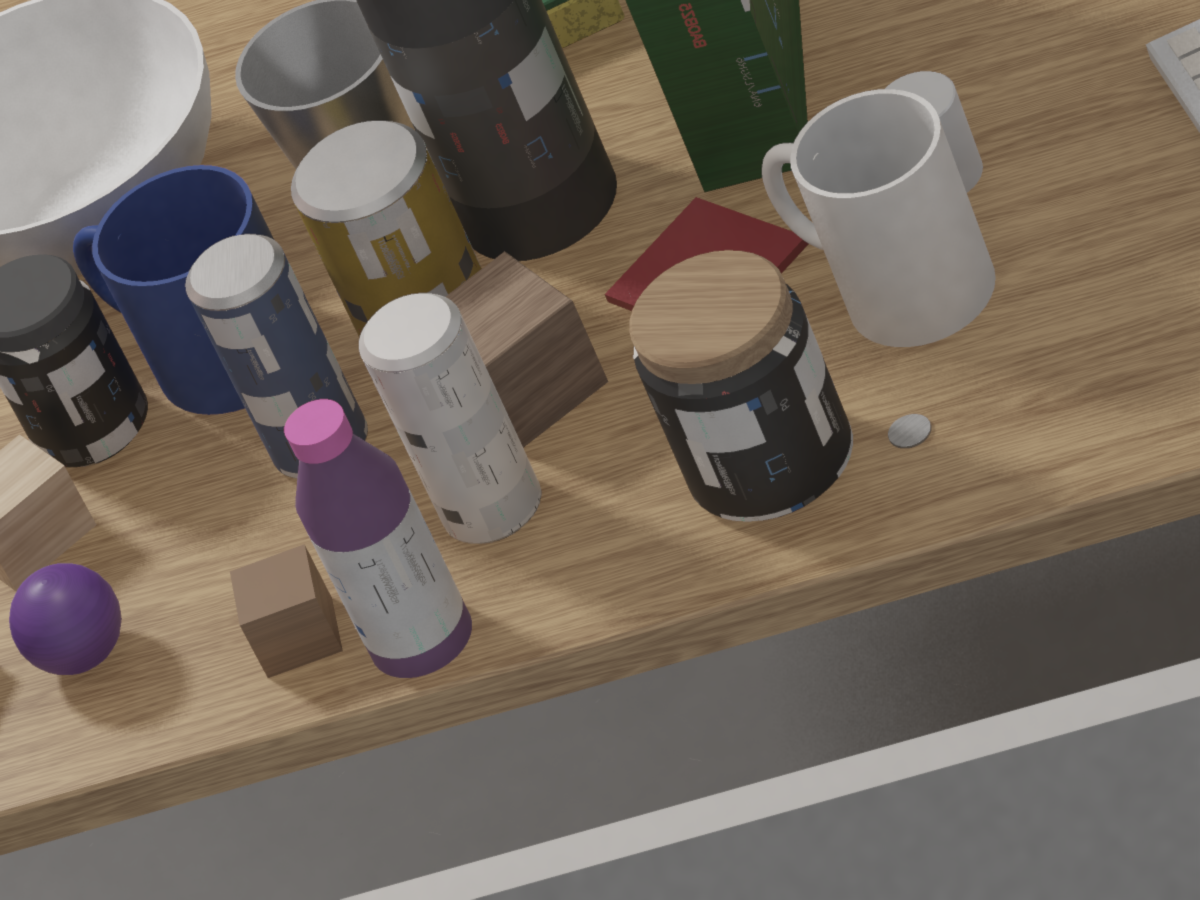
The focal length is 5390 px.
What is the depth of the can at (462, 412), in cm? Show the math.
Physical size ≈ 5.2 cm
Edge pixels: (402, 441), (498, 396)
Size in the image = √((498 − 402)² + (441 − 396)²) = 106 px
Depth = focal length × physical size / size in the image = 5390 × 5.2 / 106 = 264.4 cm
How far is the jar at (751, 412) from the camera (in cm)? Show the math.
Physical size ≈ 13.4 cm
Edge pixels: (686, 260), (794, 511)
Size in the image = √((794 − 686)² + (511 − 260)²) = 273 px
Depth = focal length × physical size / size in the image = 5390 × 13.4 / 273 = 264.6 cm
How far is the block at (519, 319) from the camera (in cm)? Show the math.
Physical size ≈ 8.7 cm
Edge pixels: (490, 262), (567, 413)
Size in the image = √((567 − 490)² + (413 − 262)²) = 169 px
Depth = focal length × physical size / size in the image = 5390 × 8.7 / 169 = 277.5 cm
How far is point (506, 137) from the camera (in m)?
2.799
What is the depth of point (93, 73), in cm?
303.2
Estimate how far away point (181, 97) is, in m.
2.997
